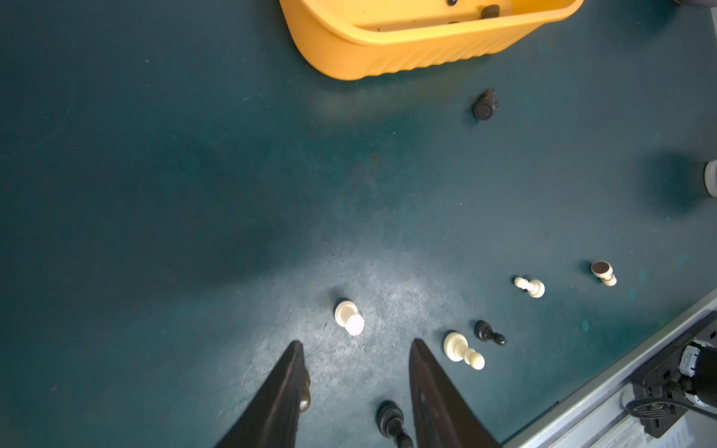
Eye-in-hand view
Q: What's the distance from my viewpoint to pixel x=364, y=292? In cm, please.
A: 19.4 centimetres
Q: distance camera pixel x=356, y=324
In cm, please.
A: 16.4 centimetres
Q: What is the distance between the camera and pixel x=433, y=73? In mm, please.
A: 222 millimetres
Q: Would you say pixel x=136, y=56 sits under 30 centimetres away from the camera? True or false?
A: true
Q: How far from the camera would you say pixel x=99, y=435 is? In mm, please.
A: 143 millimetres
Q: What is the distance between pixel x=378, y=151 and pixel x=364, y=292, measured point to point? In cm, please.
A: 10.5 centimetres
